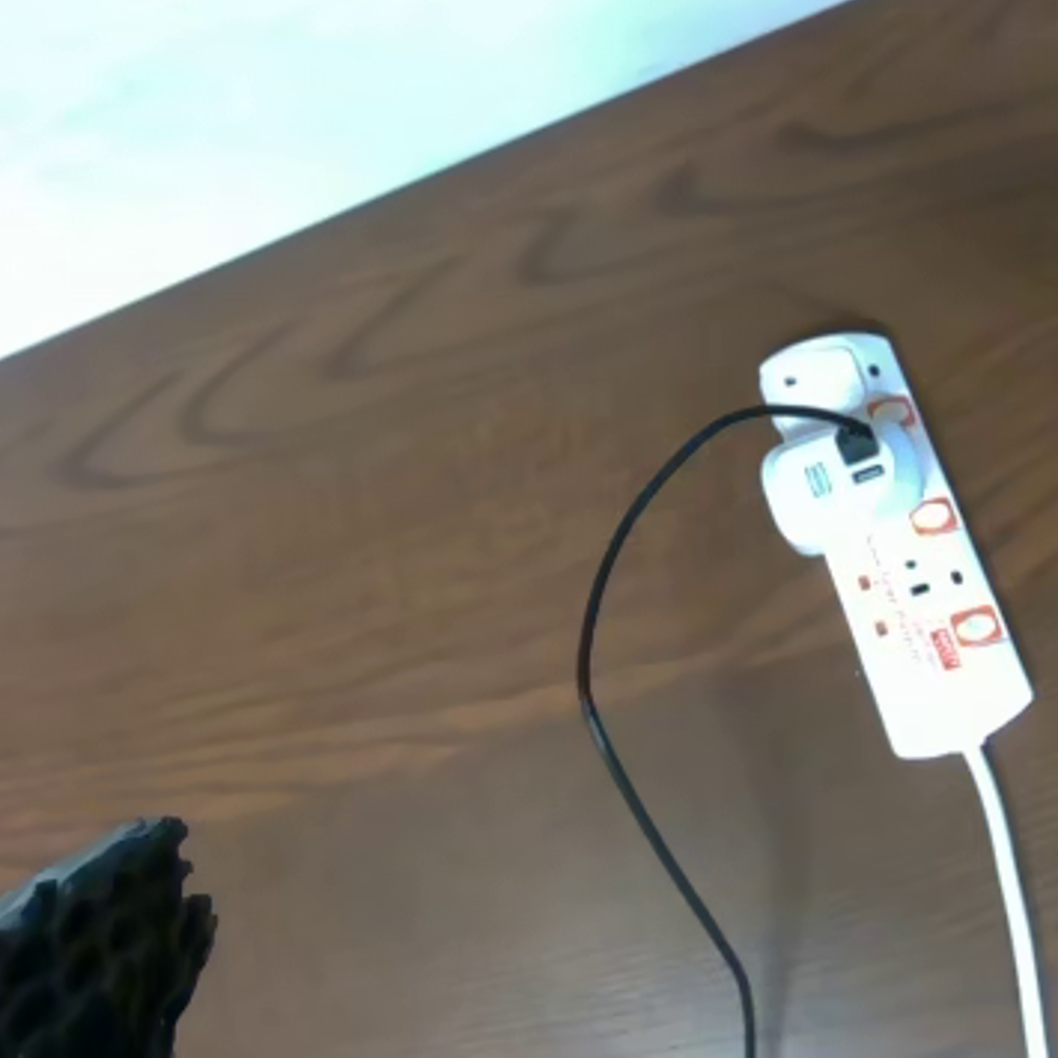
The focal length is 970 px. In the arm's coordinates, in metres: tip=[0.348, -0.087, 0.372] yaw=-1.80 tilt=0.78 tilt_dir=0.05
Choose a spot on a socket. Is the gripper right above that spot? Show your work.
Socket: pixel (913, 594)
Spot straight below the gripper: (844, 840)
Gap right in the picture ≈ 0.038 m
Gap up in the picture ≈ 0.109 m
Picture right, in the arm's axes = (cos(yaw), sin(yaw)) = (cos(-1.80), sin(-1.80)) = (-0.227, -0.974)
Picture up, in the arm's axes = (-sin(yaw), cos(yaw)) = (0.974, -0.227)
Move = gap right × picture right + gap up × picture up = 0.038 × (-0.227, -0.974) + 0.109 × (0.974, -0.227) = (0.098, -0.062) m
Goal = tip + move = (0.348, -0.087) + (0.098, -0.062) = (0.446, -0.149) m
Distance to move = √(0.098² + (-0.062)²) = 0.116 m
Lined up (within 0.02 m)? 0.116 ≥ 0.02, so no
